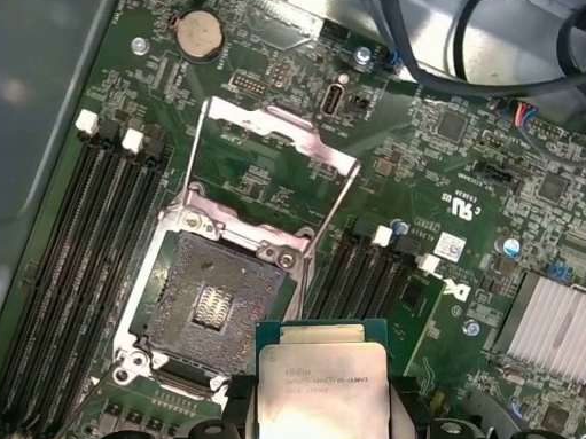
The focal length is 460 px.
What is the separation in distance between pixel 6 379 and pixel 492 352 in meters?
0.23

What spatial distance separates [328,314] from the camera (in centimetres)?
21.7

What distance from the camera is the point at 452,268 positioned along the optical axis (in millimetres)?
219

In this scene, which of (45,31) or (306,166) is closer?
(45,31)

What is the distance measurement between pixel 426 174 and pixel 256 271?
92 mm

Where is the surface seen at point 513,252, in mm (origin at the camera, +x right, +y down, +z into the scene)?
(103, 16, 211)

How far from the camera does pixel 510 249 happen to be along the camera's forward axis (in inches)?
8.30

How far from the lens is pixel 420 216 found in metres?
0.22

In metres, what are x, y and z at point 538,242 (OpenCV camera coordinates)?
(0.120, 0.011, 0.220)

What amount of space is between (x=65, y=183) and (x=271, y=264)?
0.328 ft

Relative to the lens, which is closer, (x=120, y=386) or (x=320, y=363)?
(x=320, y=363)

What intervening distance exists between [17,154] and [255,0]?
120 mm

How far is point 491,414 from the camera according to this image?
181mm

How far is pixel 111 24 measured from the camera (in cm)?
20.3

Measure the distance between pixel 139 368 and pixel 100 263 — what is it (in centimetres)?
5.2

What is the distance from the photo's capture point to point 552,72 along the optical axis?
226 millimetres

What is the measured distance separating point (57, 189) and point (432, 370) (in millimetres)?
198

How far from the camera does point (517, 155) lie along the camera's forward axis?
0.22 metres

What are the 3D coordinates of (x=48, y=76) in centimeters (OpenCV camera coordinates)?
(-9.6, -5.7, 17.9)

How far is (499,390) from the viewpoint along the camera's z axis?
22.6 cm
